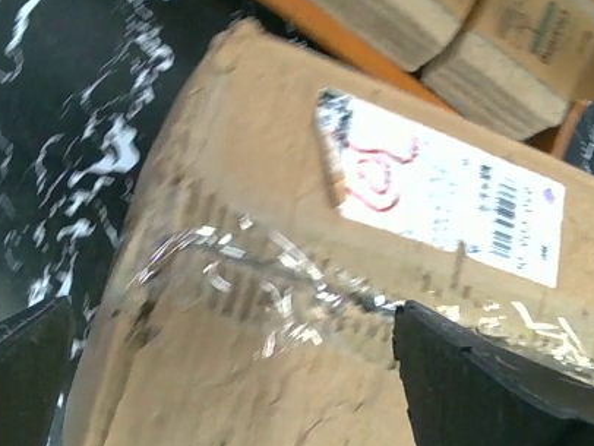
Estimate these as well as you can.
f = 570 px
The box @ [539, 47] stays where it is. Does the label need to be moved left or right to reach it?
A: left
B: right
B
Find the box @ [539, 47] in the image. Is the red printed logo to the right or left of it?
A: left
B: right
A
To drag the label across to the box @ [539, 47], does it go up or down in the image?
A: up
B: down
A
